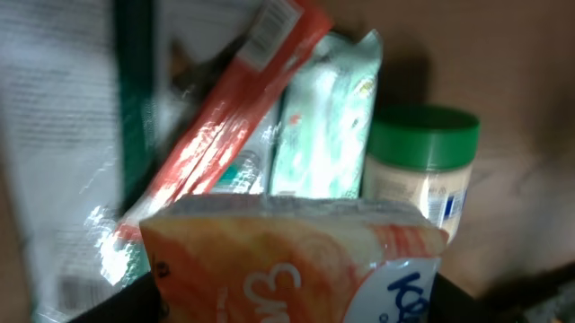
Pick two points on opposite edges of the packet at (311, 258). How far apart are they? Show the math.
Actual span ≈ 6.5 cm
Edges: (149, 258), (438, 258)
Span in pixels = 438 - 149 = 289 px
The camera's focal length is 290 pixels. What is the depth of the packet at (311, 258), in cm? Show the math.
Depth = focal length · actual span / span in pixels = 290 · 6.5 / 289 = 6.5 cm
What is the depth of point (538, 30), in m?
0.232
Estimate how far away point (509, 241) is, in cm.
34.4
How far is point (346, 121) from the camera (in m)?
0.175
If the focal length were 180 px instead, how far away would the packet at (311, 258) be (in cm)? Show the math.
Depth = focal length · actual span / span in pixels = 180 · 6.5 / 289 = 4.0 cm
